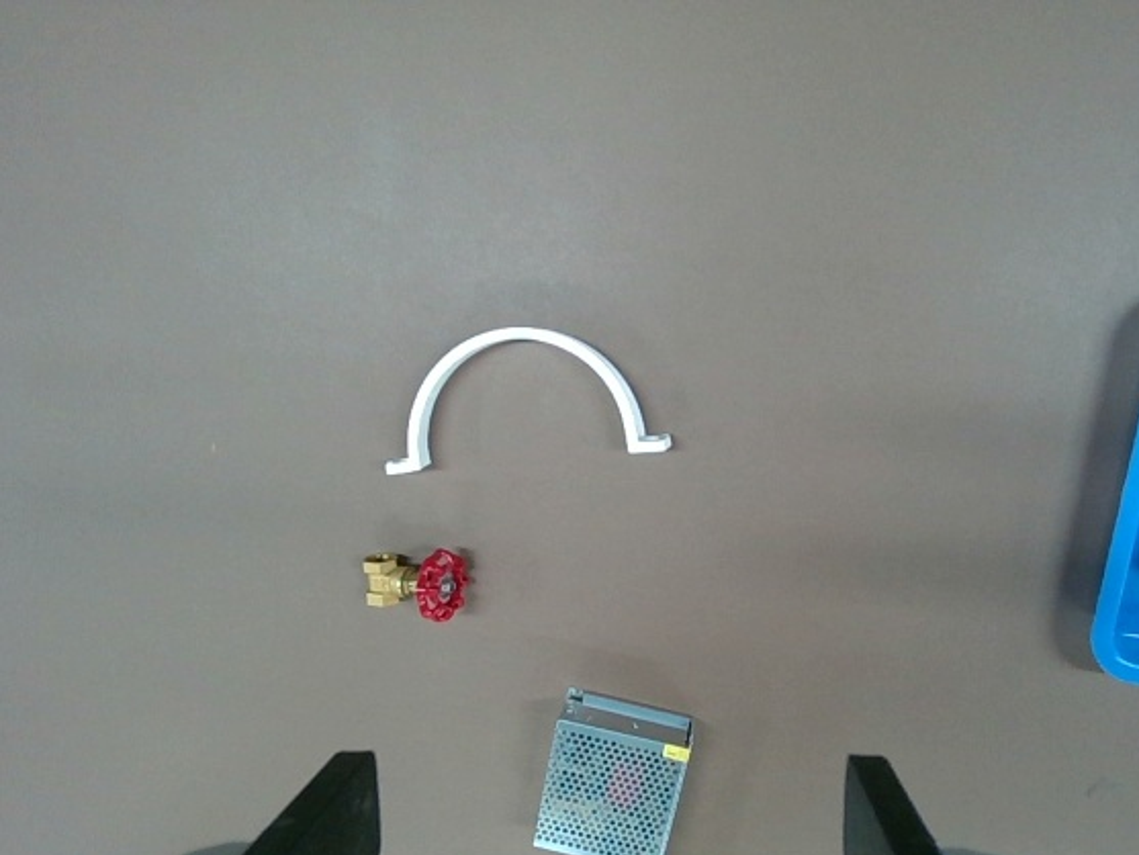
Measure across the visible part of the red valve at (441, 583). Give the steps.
Physical size ≈ 4.9 cm
Opposite edges: (433, 618), (450, 550)
Size in the image = √((450 - 433)² + (618 - 550)²) = 70 px
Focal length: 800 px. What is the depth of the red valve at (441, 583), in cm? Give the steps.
Depth = focal length · physical size / size in the image = 800 · 4.9 / 70 = 56.0 cm
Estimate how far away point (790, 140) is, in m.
0.51
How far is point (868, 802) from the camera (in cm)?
13.2
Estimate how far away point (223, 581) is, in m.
0.61
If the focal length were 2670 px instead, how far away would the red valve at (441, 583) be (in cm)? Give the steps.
Depth = focal length · physical size / size in the image = 2670 · 4.9 / 70 = 186.9 cm
